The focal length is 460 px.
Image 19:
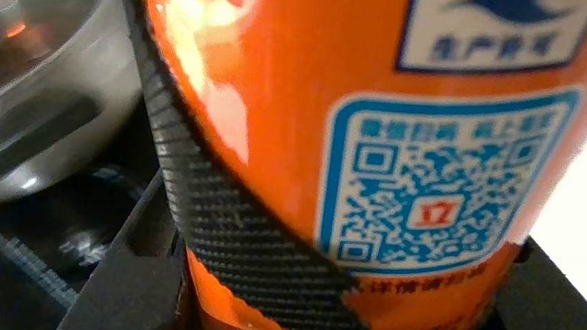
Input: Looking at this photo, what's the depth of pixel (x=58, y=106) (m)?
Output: 0.25 meters.
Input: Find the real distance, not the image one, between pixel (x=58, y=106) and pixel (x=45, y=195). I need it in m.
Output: 0.13 meters.
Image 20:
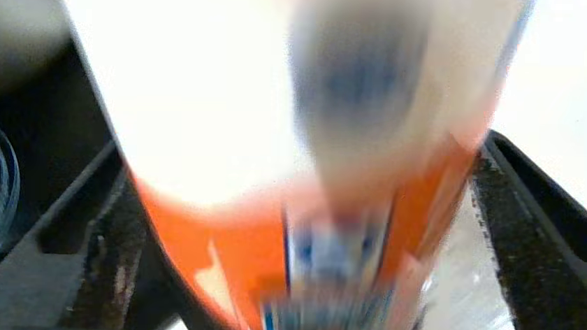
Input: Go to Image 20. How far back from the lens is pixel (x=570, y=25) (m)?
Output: 0.18 meters.
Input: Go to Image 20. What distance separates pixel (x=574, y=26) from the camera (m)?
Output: 0.18 meters.
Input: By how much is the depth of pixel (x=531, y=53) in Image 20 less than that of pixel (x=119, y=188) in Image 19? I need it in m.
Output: 0.16 meters.
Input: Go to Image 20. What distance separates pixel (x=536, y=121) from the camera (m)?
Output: 0.20 meters.
